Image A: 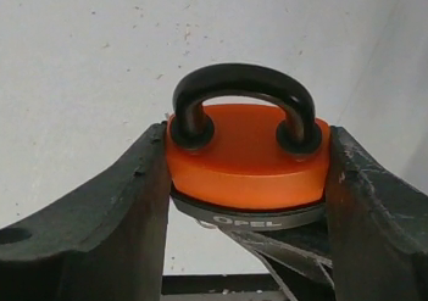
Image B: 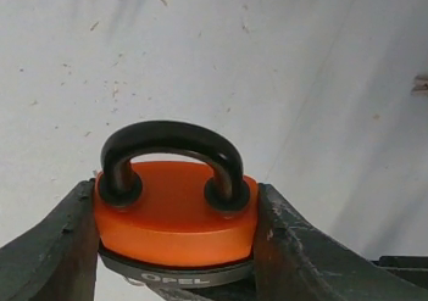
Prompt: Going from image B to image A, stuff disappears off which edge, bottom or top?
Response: top

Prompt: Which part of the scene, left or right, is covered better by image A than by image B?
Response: left

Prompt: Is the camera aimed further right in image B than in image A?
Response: yes

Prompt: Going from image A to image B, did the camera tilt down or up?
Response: up

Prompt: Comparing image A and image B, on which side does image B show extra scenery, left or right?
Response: right

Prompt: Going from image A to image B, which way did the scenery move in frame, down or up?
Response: down

